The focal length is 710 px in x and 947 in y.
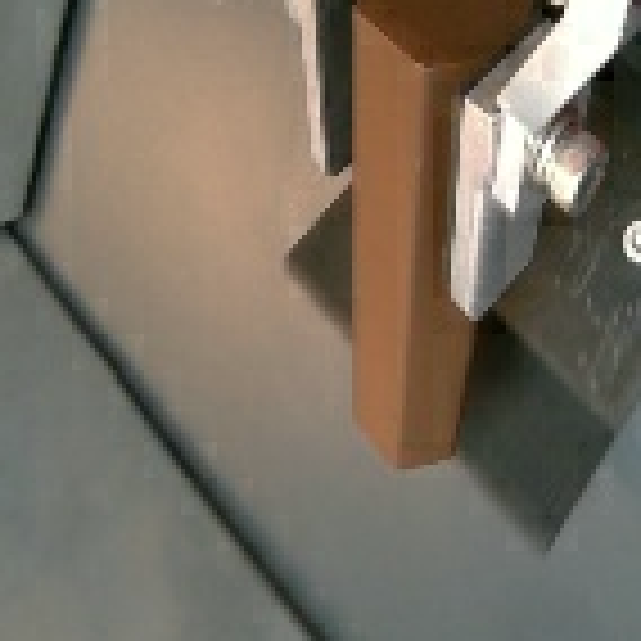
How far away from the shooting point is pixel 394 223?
15.0cm

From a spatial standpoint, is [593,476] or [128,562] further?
[128,562]

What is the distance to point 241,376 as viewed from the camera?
333 millimetres

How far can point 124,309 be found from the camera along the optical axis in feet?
1.221

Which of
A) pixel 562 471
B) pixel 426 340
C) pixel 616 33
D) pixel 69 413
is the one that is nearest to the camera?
pixel 616 33

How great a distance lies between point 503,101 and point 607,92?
9.0cm

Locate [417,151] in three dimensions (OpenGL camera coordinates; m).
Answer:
(0.019, 0.024, -0.134)

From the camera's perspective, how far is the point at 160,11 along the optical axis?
327 mm

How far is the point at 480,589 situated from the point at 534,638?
0.082 feet

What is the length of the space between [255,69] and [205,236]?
64mm

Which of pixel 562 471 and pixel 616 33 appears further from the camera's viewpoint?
pixel 562 471

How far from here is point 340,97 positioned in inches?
5.96

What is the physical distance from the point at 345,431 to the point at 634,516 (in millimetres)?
120

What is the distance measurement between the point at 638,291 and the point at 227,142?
0.592 ft

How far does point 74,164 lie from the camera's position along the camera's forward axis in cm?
37.7

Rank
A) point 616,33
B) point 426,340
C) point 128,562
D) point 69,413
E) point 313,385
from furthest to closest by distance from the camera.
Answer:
1. point 69,413
2. point 128,562
3. point 313,385
4. point 426,340
5. point 616,33

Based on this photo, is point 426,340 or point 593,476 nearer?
point 426,340

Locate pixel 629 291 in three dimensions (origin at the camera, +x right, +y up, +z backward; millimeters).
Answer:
(100, 7, -220)

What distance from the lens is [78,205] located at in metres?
0.380

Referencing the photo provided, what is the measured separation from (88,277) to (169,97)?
97 millimetres

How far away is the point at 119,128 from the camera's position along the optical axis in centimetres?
35.4

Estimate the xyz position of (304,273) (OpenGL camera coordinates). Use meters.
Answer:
(-0.005, 0.013, -0.257)

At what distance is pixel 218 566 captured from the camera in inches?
13.18
